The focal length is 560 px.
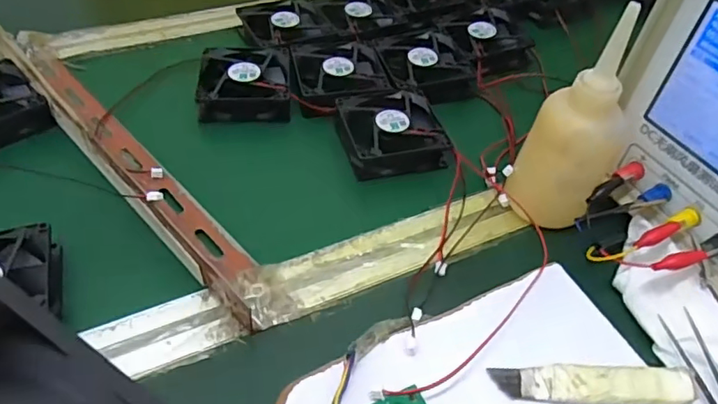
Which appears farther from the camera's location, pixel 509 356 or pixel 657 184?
pixel 657 184

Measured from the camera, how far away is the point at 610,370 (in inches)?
12.66

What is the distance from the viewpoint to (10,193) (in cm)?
43.0

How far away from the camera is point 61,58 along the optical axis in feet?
1.71

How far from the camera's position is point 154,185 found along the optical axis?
0.42 m

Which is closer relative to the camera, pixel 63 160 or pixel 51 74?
pixel 63 160

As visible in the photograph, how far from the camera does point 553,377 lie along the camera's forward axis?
0.32 meters

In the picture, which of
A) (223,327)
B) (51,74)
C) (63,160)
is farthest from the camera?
(51,74)

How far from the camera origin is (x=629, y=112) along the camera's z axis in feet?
1.30

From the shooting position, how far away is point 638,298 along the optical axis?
0.37m

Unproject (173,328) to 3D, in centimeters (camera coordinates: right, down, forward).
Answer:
(-11.5, 7.9, 34.6)

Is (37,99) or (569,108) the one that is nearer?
(569,108)

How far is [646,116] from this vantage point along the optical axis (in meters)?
0.39

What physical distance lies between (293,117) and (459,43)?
18.6 cm

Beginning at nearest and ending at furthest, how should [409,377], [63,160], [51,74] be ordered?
[409,377] → [63,160] → [51,74]

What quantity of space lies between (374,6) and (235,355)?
0.41m

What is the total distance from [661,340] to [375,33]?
37.6 centimetres

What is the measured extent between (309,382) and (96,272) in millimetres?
226

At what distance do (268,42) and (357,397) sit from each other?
13.94 inches

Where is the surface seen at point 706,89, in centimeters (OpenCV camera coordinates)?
(21.7, -7.0, 34.7)

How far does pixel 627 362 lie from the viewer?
33.2 centimetres

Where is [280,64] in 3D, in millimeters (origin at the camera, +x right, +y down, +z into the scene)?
(-73, -128, 515)

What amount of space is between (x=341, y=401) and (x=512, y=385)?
0.10 meters
